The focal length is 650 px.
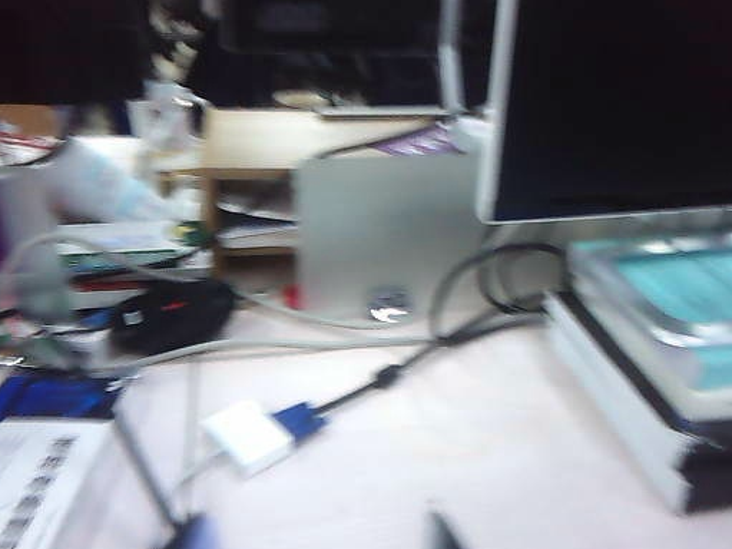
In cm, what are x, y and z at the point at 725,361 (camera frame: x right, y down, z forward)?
(24.0, 5.8, 43.2)

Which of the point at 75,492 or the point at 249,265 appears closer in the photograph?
the point at 75,492

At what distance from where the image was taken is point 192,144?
87.7 cm

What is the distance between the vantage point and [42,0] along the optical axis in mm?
549

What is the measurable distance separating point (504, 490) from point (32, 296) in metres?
0.416

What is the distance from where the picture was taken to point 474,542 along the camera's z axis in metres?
0.413

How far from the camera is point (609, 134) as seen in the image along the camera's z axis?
400 millimetres

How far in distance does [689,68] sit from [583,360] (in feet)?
0.825

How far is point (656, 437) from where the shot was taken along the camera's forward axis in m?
0.450

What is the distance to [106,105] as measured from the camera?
602mm

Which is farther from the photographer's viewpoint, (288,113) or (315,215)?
(288,113)

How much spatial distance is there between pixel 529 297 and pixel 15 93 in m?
0.507

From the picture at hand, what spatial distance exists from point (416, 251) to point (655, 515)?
29.8 cm

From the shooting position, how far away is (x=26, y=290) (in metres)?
0.556

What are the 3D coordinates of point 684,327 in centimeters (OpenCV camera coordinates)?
(22.2, 3.7, 45.2)

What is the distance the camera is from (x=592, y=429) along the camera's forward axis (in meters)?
0.507

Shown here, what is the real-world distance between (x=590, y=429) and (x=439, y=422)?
0.119 meters

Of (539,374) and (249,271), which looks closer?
(539,374)

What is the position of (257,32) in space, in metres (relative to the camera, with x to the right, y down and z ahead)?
(-0.109, -0.243, 0.657)

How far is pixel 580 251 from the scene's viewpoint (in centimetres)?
55.4

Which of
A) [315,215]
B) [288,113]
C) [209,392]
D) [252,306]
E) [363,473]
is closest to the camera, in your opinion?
[363,473]

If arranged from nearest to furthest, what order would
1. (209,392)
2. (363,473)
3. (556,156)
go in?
(556,156) < (363,473) < (209,392)

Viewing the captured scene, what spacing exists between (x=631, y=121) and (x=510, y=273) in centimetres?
24.9
